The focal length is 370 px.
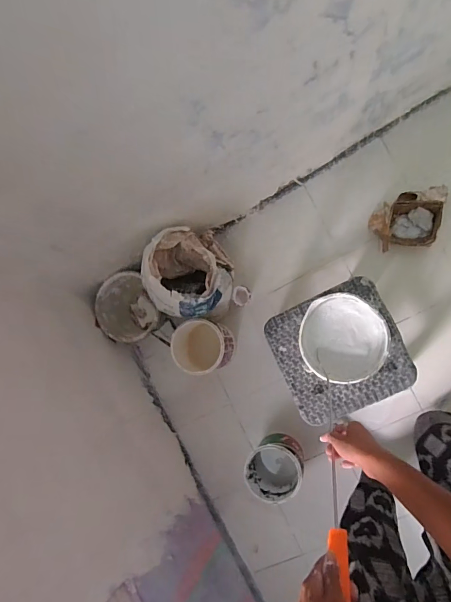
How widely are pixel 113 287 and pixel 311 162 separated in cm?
82.0

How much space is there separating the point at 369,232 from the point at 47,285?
105.6 cm

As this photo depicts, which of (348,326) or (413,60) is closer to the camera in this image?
(348,326)

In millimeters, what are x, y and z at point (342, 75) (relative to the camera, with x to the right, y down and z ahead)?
(289, -542, 954)

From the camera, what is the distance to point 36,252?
1061 mm

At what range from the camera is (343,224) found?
4.438ft

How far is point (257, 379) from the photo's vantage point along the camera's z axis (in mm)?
1393

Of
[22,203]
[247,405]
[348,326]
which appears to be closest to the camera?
[348,326]

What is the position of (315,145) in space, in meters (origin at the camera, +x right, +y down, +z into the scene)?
(0.285, -0.477, 1.206)

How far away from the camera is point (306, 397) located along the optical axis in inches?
34.01

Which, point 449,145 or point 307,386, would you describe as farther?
point 449,145

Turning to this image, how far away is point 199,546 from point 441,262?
3.950 ft

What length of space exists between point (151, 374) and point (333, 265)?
2.642 ft

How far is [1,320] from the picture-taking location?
979 mm

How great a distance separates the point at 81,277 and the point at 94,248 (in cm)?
10.4

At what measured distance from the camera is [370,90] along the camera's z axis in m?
1.076

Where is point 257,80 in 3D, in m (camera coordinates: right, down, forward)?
(0.072, -0.466, 0.855)

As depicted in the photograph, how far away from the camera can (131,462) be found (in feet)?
3.648

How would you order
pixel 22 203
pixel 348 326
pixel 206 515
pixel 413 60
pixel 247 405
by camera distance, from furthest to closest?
pixel 247 405
pixel 206 515
pixel 413 60
pixel 22 203
pixel 348 326

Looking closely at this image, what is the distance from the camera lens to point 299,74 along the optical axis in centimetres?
89.5

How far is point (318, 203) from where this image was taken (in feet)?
4.515

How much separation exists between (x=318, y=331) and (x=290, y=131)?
57.8cm

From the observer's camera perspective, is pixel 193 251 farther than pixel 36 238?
Yes
